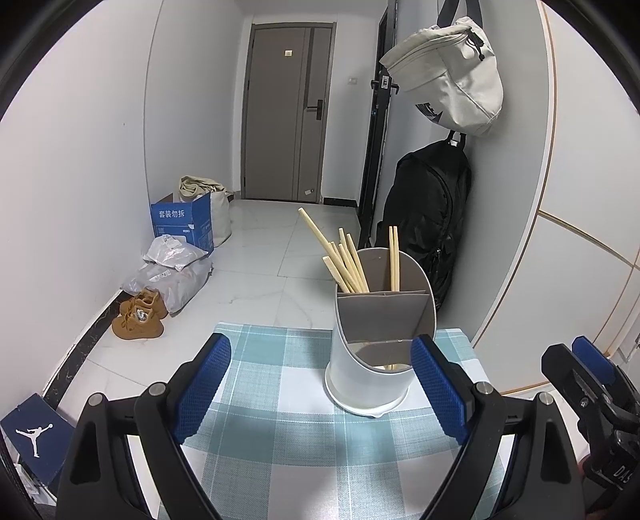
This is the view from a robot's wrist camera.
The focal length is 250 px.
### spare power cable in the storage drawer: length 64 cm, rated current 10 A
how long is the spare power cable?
64 cm

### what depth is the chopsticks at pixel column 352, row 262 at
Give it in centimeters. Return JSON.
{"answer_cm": 25.8}

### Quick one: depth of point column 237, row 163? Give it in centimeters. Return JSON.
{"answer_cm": 231.3}

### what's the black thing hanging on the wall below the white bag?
It's a black backpack.

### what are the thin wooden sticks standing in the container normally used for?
picking up food

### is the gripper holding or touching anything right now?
No, the gripper is open and isn't holding anything.

